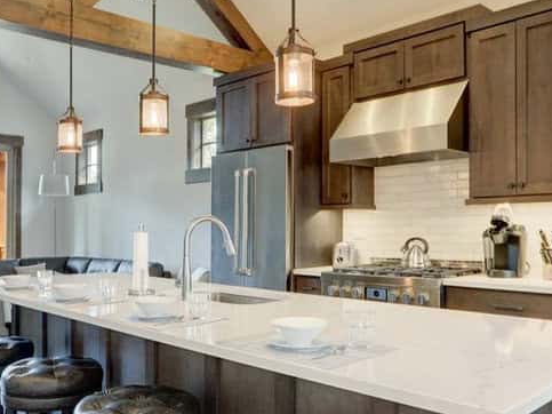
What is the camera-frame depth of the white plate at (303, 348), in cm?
153.8
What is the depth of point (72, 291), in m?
2.71
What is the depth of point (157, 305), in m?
2.03
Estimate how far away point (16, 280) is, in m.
3.15
